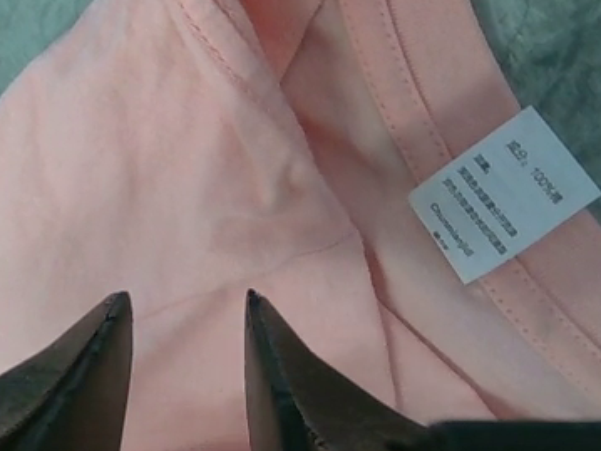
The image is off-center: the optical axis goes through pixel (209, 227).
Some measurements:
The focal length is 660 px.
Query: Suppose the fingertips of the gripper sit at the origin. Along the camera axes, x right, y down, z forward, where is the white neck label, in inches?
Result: (2.9, -1.1, -0.2)
